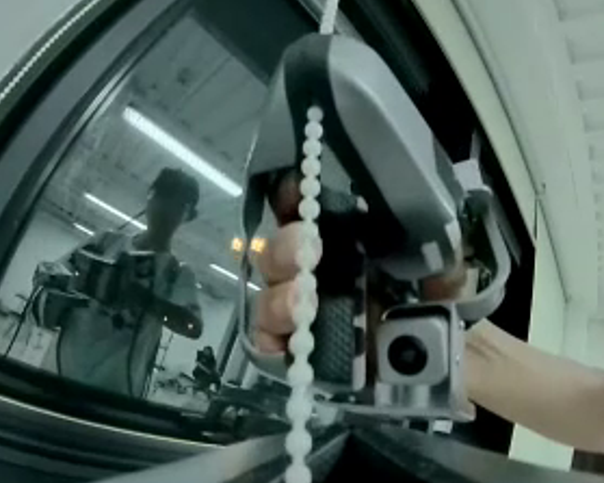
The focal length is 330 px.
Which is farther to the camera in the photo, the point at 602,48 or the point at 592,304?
the point at 592,304

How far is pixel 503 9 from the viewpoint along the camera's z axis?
849 millimetres

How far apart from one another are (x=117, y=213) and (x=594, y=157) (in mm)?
2194

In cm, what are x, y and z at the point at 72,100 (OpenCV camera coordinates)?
(-22.4, -13.7, 28.1)

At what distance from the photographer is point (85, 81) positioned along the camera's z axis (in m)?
0.288

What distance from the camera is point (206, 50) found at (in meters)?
0.414

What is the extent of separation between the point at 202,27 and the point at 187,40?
3.3cm

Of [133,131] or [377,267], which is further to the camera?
[133,131]

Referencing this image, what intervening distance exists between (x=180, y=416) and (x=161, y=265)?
0.594 feet

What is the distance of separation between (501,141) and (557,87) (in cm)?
41.0

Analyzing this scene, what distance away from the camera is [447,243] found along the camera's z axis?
12.6 centimetres

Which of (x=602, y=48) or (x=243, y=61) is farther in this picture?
(x=602, y=48)

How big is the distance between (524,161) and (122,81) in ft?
5.226

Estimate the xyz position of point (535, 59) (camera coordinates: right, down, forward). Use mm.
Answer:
(835, -703, 948)

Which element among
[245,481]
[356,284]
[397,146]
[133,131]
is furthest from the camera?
[133,131]

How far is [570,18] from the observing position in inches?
36.98

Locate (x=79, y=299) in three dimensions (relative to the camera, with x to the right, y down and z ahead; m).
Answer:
(-0.230, 0.056, 0.307)

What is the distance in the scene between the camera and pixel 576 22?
0.939 meters

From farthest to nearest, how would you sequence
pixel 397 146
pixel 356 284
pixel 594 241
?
1. pixel 594 241
2. pixel 356 284
3. pixel 397 146

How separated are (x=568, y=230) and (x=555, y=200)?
351 mm

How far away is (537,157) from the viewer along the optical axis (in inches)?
50.71

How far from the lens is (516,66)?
990 millimetres

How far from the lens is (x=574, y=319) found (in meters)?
2.322
